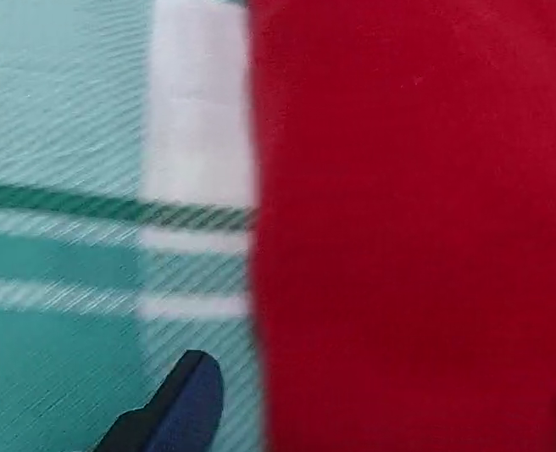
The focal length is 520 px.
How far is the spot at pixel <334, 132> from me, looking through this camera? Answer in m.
0.135 m
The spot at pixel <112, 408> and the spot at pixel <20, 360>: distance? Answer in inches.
0.9 in
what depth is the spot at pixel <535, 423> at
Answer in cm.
12.0 cm
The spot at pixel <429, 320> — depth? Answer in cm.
12.3 cm
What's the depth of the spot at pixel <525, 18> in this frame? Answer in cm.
18.2 cm
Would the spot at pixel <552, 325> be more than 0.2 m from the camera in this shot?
no
